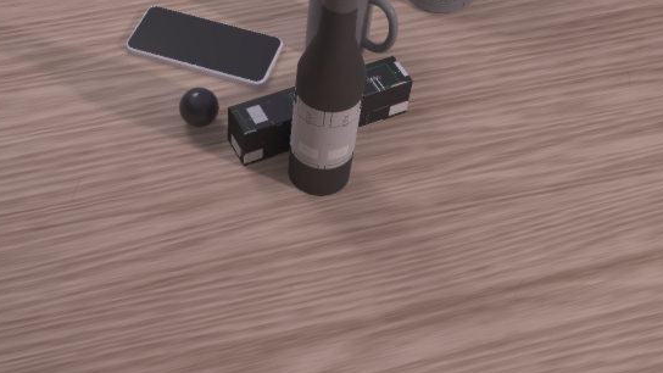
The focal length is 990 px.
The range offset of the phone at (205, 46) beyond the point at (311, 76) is 212 mm.
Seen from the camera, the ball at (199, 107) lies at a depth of 955 mm.
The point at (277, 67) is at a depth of 1048 mm.
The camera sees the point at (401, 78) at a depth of 986 mm.
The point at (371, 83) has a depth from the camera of 977 mm.
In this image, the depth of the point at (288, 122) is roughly 939 mm.
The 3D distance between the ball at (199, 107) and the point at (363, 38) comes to 201 mm.
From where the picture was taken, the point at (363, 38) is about 1043 mm away.
